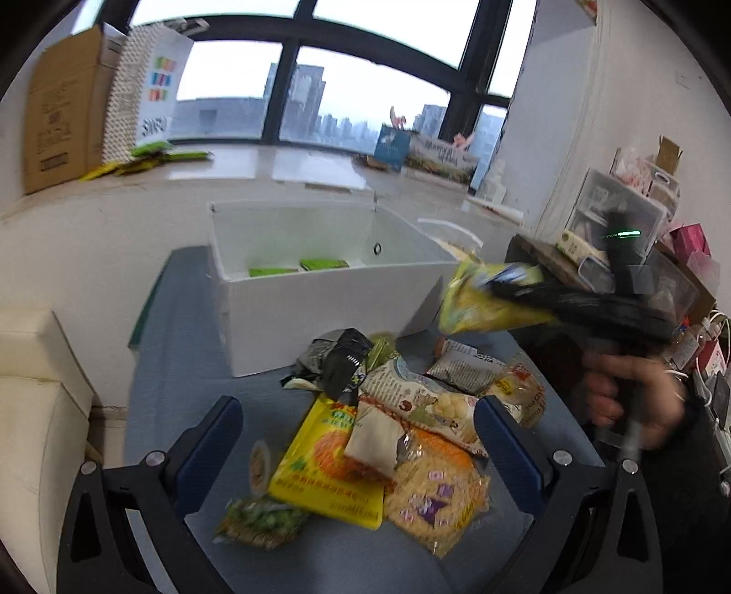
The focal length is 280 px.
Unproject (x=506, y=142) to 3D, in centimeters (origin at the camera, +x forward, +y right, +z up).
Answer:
(74.5, 51.0, 60.8)

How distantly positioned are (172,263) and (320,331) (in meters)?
0.31

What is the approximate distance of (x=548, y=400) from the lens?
359 millimetres

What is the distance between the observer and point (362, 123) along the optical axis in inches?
35.17

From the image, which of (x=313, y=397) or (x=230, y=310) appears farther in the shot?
(x=313, y=397)

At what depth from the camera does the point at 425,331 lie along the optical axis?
0.41 metres

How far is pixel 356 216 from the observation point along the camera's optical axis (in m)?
0.46

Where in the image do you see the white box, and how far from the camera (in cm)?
(320, 311), 27.1 cm

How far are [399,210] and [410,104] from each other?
716mm

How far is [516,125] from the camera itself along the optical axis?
27.07 inches

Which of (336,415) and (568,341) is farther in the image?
(568,341)

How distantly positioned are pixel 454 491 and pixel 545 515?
0.18 meters

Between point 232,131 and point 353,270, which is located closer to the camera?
point 353,270

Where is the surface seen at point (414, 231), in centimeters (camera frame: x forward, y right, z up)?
(41.1, 8.2, 12.9)

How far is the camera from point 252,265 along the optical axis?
41.5cm

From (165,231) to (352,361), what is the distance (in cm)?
42.7

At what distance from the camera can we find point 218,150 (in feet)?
2.06

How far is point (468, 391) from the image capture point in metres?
0.32
